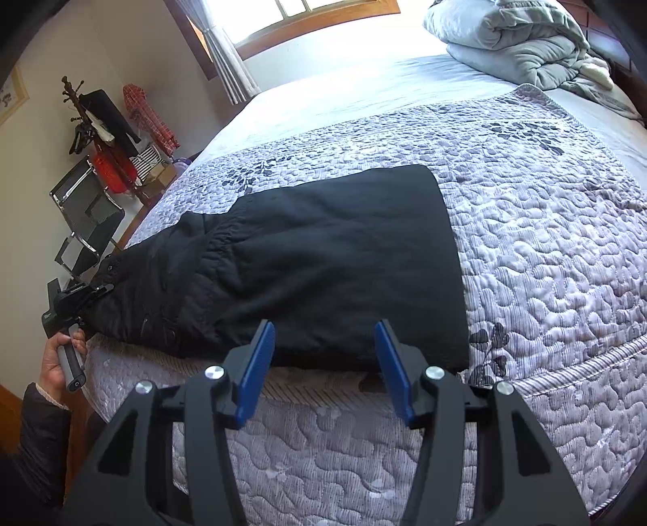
Q1. At which pixel can you see the black pants, and how far away, in metres?
A1. (323, 259), 0.198 m

